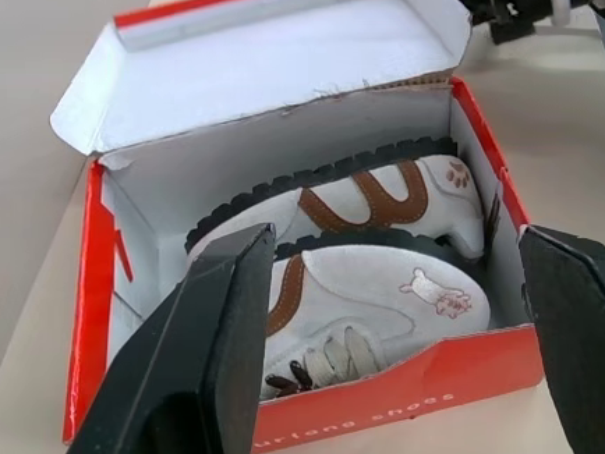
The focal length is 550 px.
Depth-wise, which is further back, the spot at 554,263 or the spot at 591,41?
the spot at 591,41

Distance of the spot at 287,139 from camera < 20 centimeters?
no

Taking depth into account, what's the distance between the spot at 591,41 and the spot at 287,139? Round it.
25 centimeters

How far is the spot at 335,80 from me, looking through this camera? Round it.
28 centimeters

